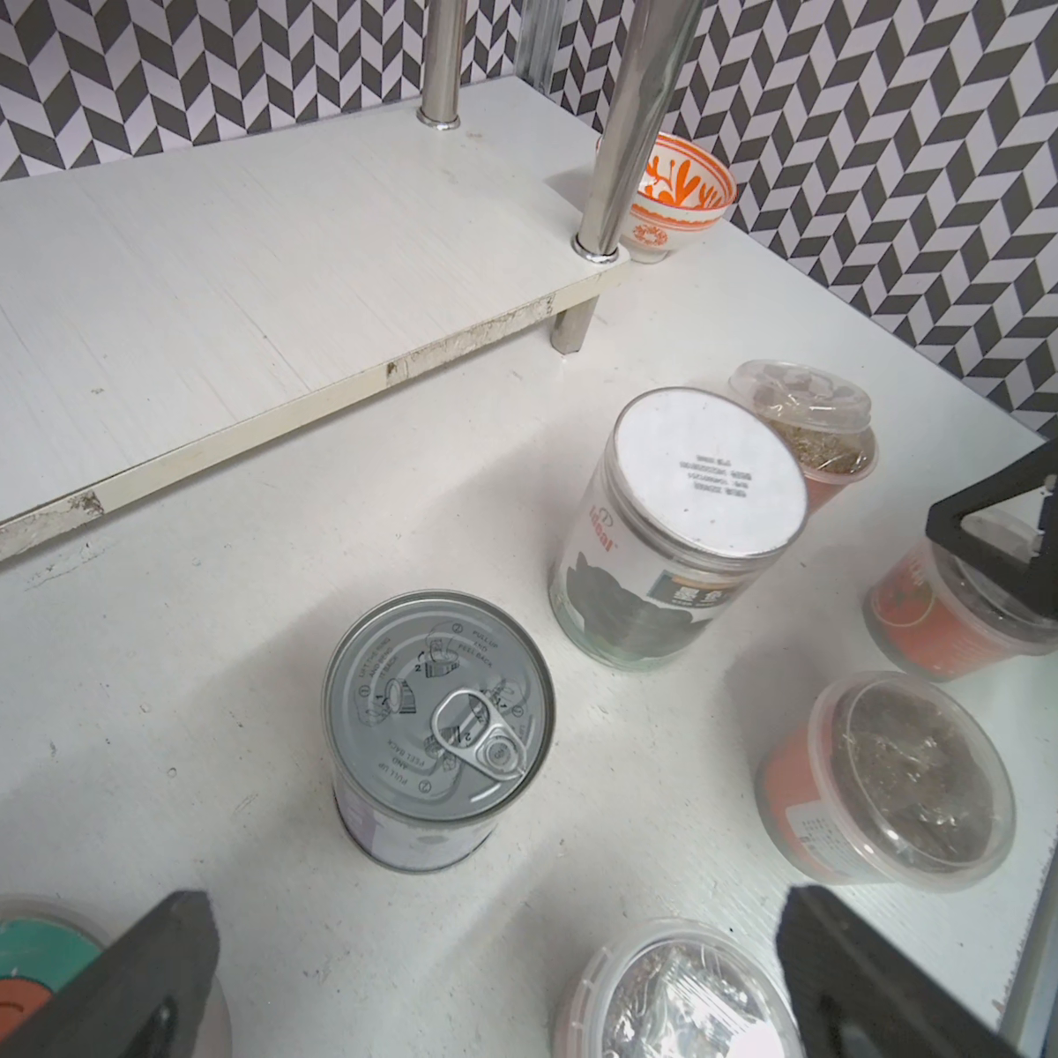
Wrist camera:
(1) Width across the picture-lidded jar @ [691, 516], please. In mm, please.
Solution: Best guess: 73 mm.
